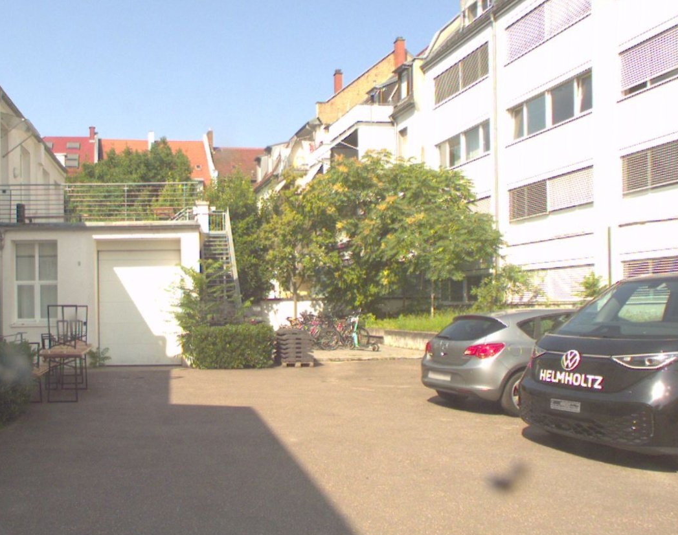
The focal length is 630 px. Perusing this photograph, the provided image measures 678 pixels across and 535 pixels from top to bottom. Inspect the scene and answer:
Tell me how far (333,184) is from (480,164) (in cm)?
618

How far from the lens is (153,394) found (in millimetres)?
10408

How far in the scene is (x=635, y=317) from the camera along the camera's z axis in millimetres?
7279

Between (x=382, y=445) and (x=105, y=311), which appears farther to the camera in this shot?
(x=105, y=311)

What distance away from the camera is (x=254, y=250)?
28.8m

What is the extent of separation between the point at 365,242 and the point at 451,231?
3074 millimetres

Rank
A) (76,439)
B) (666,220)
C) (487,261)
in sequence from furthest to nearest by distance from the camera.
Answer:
(487,261) → (666,220) → (76,439)

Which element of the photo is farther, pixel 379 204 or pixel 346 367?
pixel 379 204

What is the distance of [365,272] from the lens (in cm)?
2561

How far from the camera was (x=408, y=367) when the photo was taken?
53.4 feet

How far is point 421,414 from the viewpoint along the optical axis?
365 inches

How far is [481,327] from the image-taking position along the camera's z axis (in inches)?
385

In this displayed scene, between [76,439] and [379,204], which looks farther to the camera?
[379,204]

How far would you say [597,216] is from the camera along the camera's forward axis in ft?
73.7

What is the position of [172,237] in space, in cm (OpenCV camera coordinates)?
(-469, -87, 1727)

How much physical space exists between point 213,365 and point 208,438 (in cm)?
861

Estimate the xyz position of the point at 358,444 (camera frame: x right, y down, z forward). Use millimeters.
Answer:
(170, 1907, 7031)

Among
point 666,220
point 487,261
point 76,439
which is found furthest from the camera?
point 487,261

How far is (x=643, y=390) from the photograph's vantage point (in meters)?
6.49

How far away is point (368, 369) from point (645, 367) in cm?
982

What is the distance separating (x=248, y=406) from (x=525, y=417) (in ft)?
12.3

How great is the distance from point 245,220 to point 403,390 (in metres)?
18.5

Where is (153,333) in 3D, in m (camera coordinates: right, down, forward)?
(-5.42, 1.89, 17.65)
